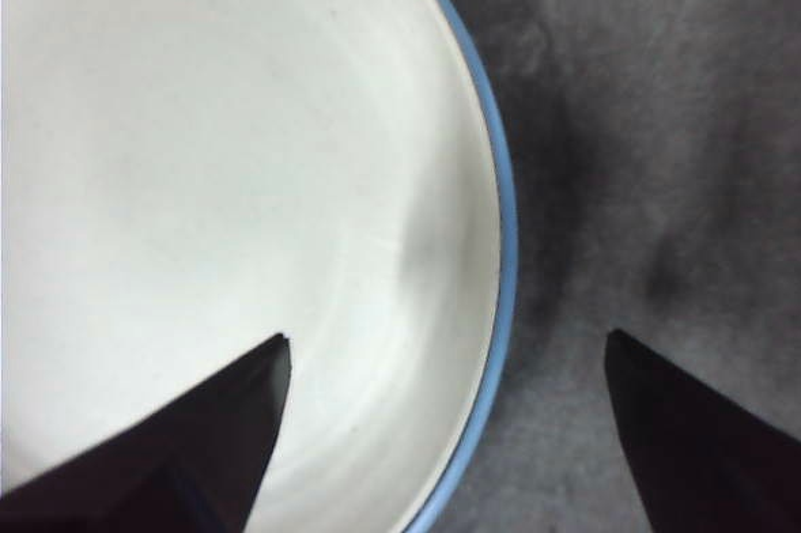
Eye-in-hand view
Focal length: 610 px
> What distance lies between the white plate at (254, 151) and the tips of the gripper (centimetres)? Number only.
8.6
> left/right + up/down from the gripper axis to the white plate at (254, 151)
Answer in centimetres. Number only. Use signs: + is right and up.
(-5.5, 2.4)
